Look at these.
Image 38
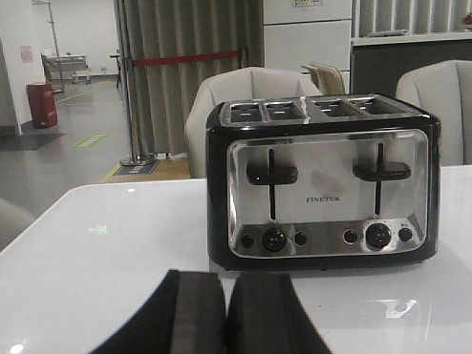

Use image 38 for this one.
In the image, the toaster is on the right.
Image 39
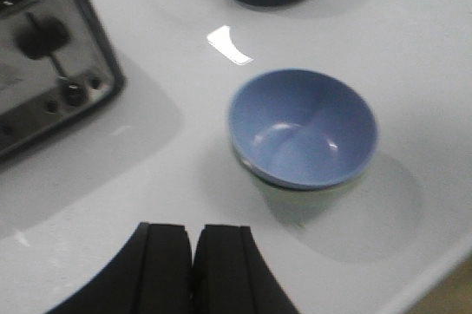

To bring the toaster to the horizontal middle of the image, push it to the right.
